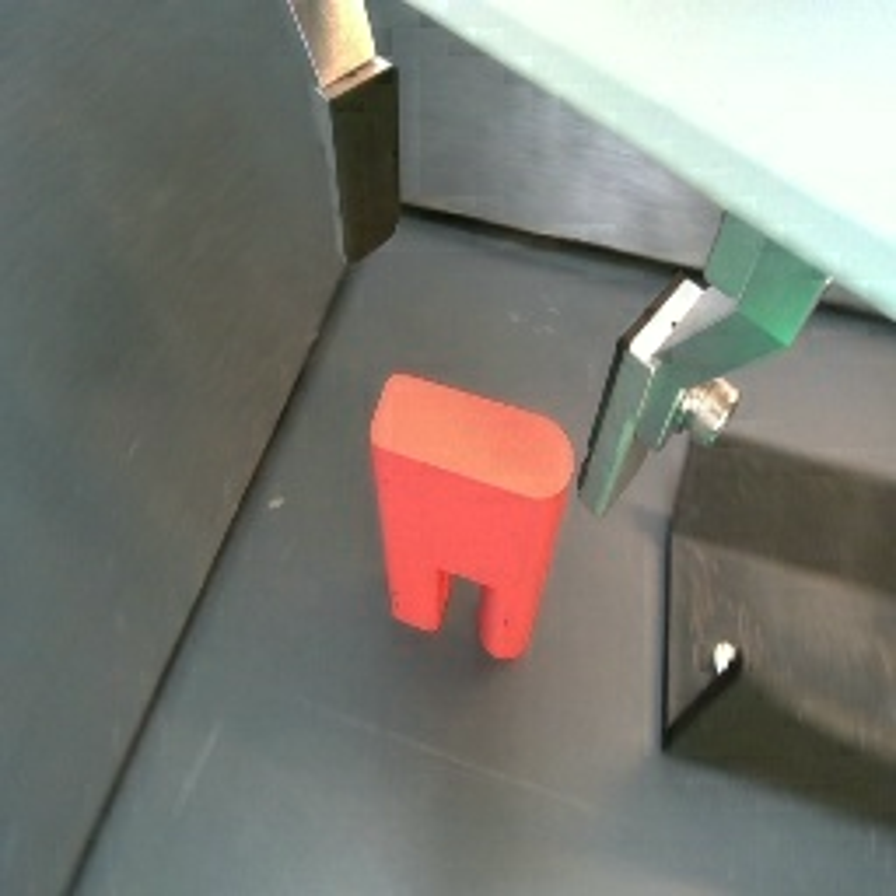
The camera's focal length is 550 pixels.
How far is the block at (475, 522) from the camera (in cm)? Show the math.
True size ≈ 6.1 cm
Edge pixels: (376, 495), (555, 544)
Apparent size = √((555 - 376)² + (544 - 495)²) = 186 px
Depth = focal length · true size / apparent size = 550 · 6.1 / 186 = 18.0 cm
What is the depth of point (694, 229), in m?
0.339
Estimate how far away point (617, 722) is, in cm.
23.0
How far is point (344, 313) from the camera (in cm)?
33.7
